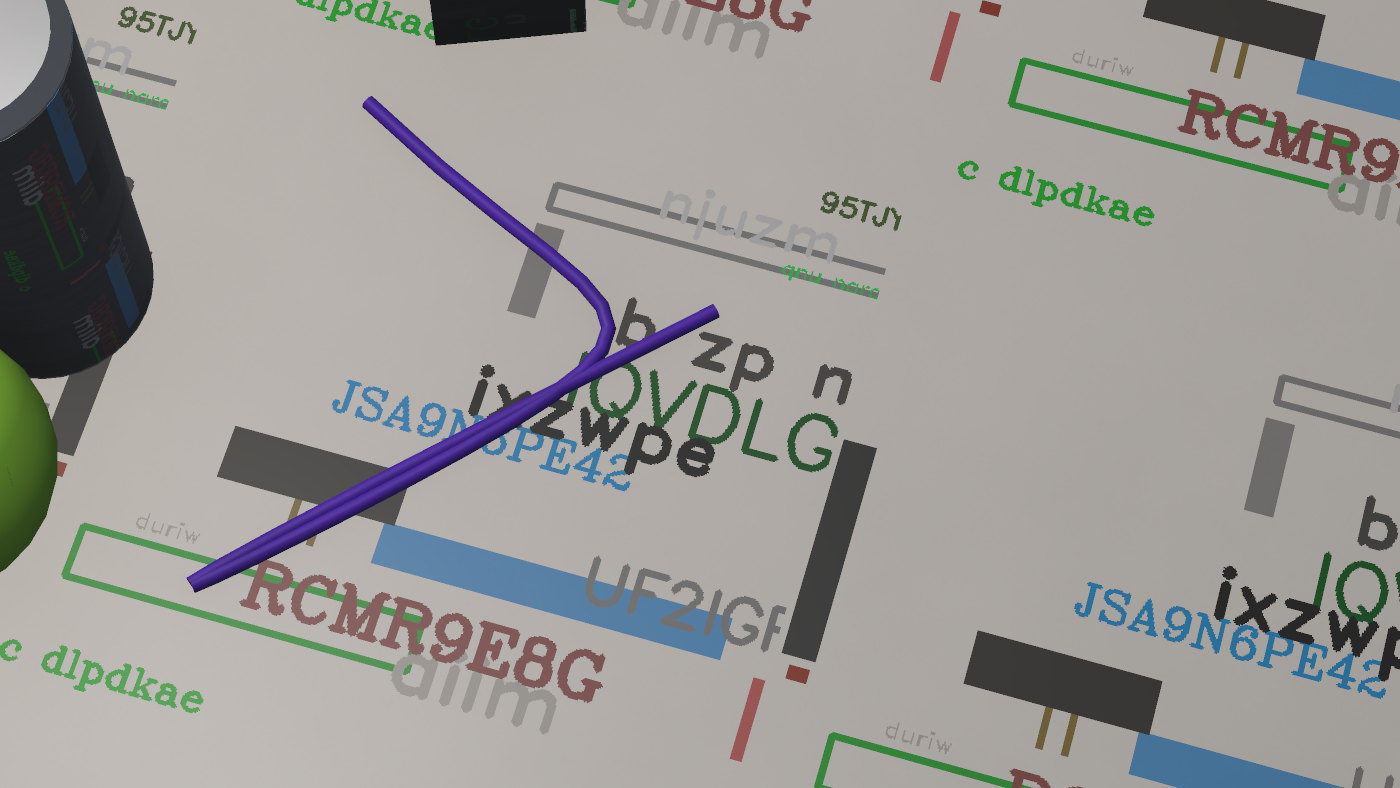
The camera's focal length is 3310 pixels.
The estimated depth of the spot at pixel (x=355, y=740) from the camera is 79.6 cm.
The distance from the camera to the spot at pixel (x=874, y=325) is 83.9 cm.
From the viewpoint of this photo, the spot at pixel (x=866, y=715) is 79.9 cm away.
The range from the camera to the spot at pixel (x=381, y=472) is 81.8 cm.
The direct distance between the spot at pixel (x=381, y=472) and the spot at pixel (x=19, y=761) works out to 11.2 cm.
The spot at pixel (x=19, y=761) lies at roughly 79.3 cm from the camera.
Judging by eye, the spot at pixel (x=71, y=284) is 78.4 cm from the camera.
